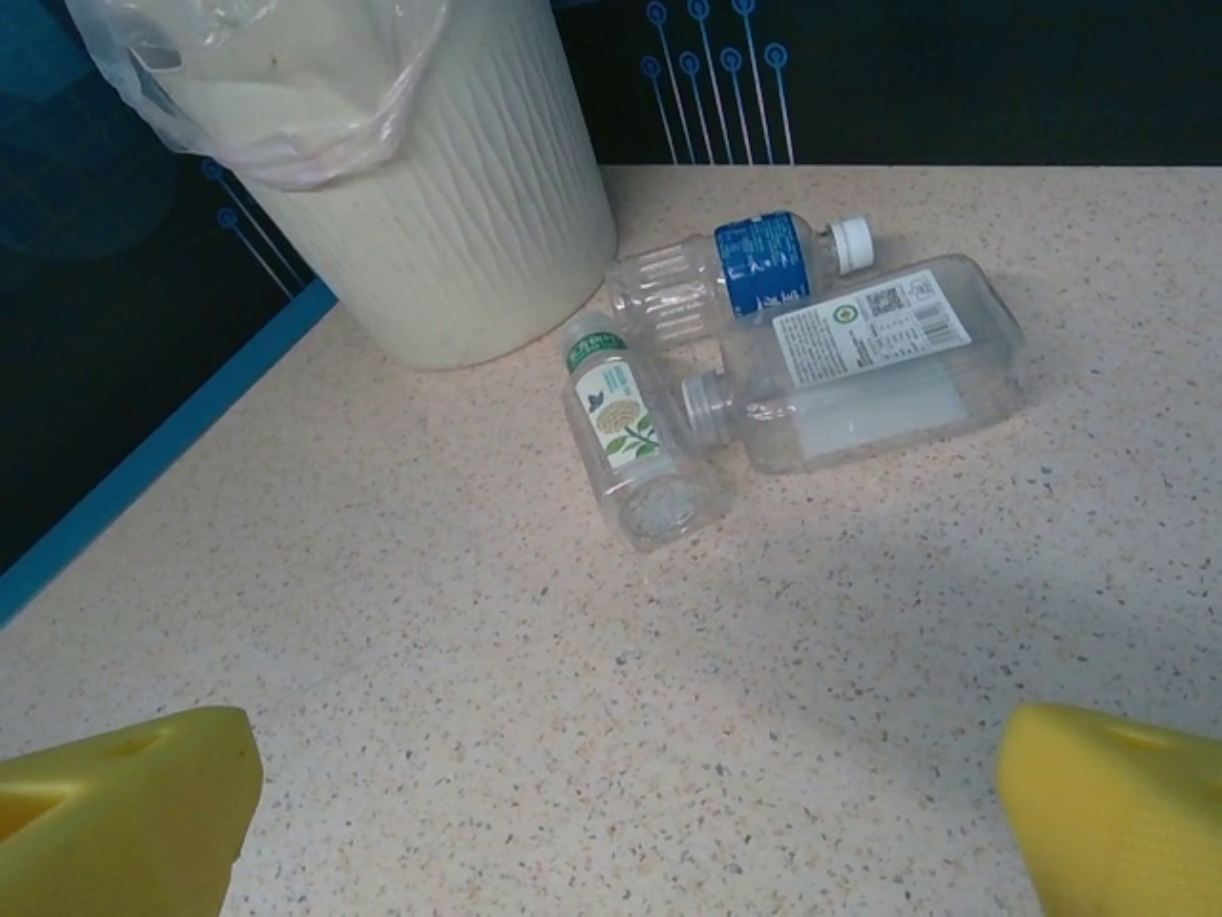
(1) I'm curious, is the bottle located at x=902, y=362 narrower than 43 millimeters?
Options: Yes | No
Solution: No
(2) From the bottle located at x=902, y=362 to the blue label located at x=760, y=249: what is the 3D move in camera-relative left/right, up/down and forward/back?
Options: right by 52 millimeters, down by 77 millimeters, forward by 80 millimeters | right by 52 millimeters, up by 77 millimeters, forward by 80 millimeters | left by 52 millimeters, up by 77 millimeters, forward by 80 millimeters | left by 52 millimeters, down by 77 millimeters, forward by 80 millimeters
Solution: left by 52 millimeters, up by 77 millimeters, forward by 80 millimeters
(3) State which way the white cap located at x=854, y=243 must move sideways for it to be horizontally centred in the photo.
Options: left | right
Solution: left
